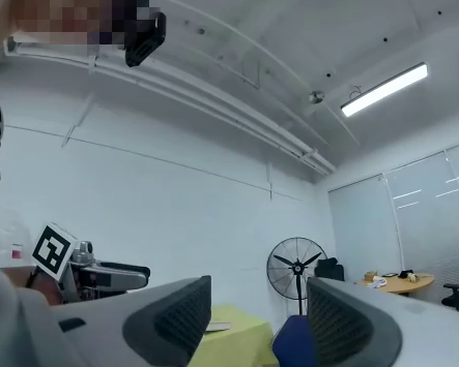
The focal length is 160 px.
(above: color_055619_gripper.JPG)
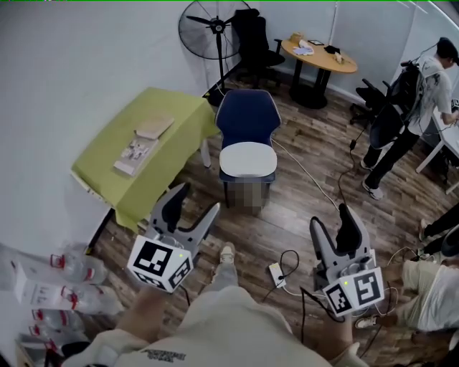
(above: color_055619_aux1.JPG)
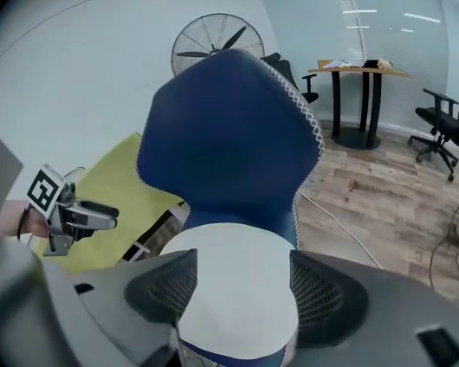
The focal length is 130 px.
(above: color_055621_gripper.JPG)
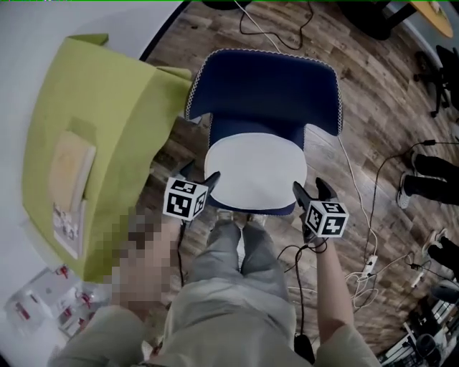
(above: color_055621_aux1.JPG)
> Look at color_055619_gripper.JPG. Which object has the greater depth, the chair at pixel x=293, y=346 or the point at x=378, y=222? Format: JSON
{"value": "point at x=378, y=222"}
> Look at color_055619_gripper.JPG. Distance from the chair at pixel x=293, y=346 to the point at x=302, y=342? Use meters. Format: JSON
{"value_m": 0.07}
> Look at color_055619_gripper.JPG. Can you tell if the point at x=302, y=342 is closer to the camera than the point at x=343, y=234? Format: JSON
{"value": true}
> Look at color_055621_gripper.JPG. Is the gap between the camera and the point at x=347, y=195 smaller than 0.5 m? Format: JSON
{"value": false}
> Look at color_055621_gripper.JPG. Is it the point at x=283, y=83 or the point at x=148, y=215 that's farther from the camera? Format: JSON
{"value": "point at x=148, y=215"}
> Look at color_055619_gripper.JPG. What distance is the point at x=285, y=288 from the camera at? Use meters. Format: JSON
{"value_m": 1.61}
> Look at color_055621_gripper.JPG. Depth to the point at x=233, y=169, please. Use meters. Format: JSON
{"value_m": 0.28}
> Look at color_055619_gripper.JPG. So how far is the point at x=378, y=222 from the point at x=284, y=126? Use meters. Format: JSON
{"value_m": 2.47}
